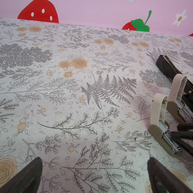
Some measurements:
Q: Find the depth of the table located at (x=29, y=100).
A: Depth: 21.6 centimeters.
Q: Along the viewing direction, how far away is pixel (x=90, y=186)?
A: Somewhere near 14.9 centimeters.
Q: Which of pixel (x=44, y=41) and pixel (x=188, y=158) is the camera farther from?
A: Pixel (x=44, y=41) is the more distant one.
Q: How far from the camera would you say pixel (x=81, y=140) is?
A: Around 18.5 centimeters.
Q: Which is further into the scene, pixel (x=110, y=153) or pixel (x=54, y=183)?
A: Pixel (x=110, y=153), I'd say.
